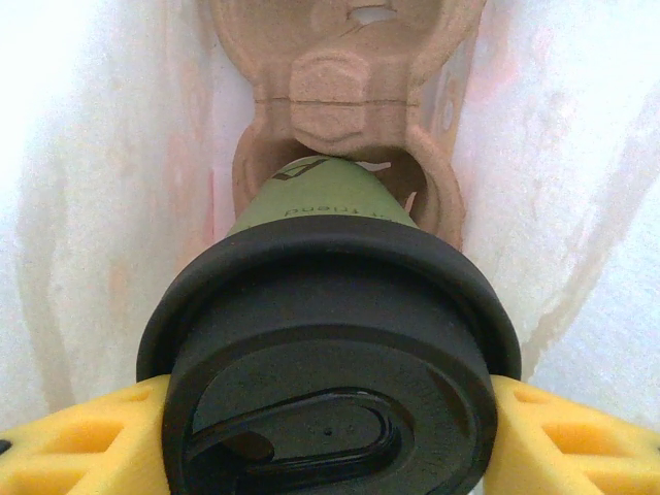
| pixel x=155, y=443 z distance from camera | 3.0 inches. |
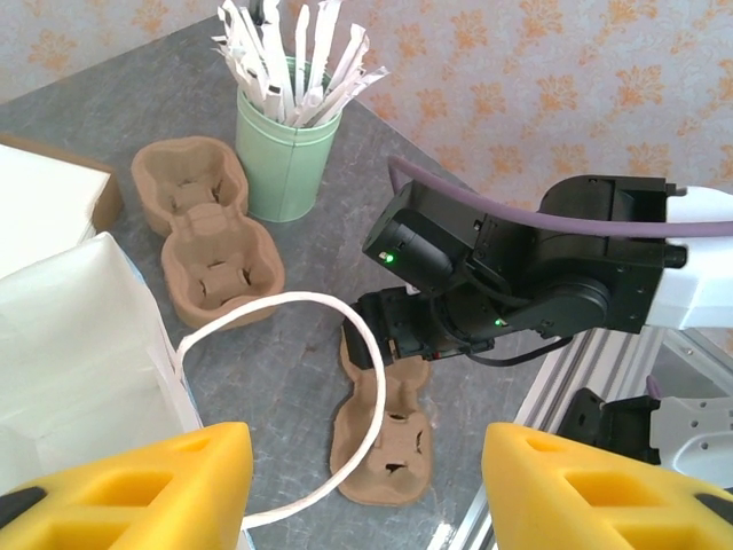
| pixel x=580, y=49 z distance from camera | 20.9 inches. |
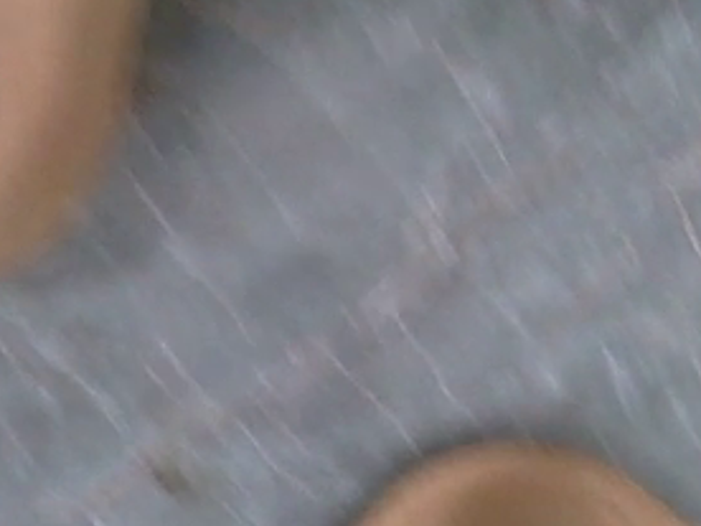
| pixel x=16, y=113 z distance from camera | 5.3 inches. |
